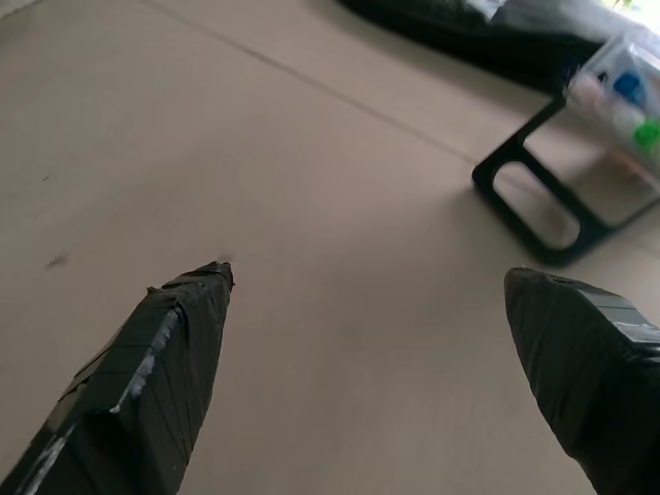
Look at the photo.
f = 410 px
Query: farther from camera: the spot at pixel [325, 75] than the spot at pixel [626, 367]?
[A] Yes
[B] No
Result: [A] Yes
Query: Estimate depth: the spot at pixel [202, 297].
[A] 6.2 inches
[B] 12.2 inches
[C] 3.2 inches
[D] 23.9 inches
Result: [C] 3.2 inches
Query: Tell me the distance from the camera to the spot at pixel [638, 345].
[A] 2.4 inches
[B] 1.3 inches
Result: [A] 2.4 inches
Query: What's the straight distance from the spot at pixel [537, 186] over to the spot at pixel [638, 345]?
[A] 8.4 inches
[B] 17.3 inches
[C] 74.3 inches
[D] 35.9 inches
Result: [A] 8.4 inches
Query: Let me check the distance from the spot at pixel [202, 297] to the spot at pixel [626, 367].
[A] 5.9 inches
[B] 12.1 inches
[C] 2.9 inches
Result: [C] 2.9 inches
